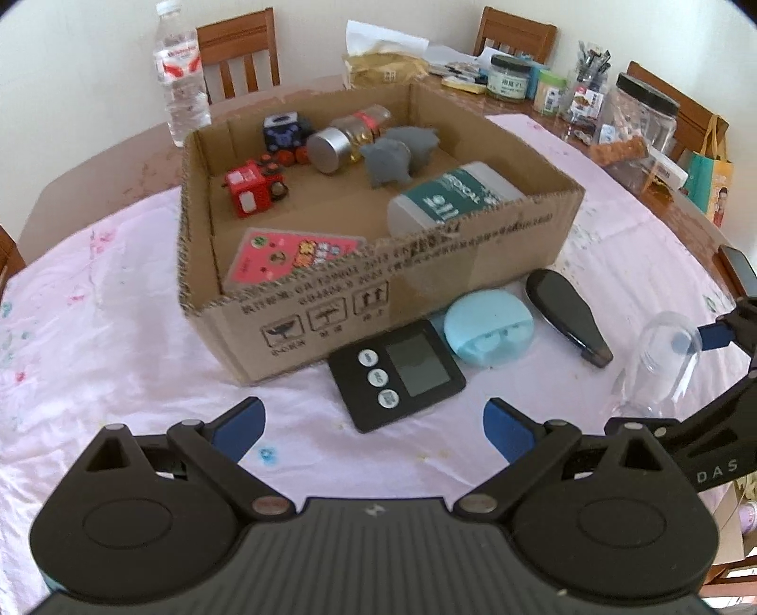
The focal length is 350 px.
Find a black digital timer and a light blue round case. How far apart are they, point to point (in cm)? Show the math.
Black digital timer: pixel (396, 374), depth ≈ 19.8 cm
Light blue round case: pixel (490, 331), depth ≈ 20.0 cm
Difference in the image plane ≈ 6.1 cm
Depth difference = 20.0 - 19.8 = 0.2 cm
Straight-line distance = √(difference in the image plane² + depth difference²) = √(6.1² + 0.2²) = 6.1 cm
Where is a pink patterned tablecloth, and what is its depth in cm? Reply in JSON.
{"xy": [118, 359], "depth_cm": 20.2}
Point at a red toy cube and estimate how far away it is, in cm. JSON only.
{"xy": [252, 188], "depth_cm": 25.7}
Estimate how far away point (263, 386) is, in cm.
20.0
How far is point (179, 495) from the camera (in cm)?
5.6
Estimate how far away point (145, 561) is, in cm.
3.7
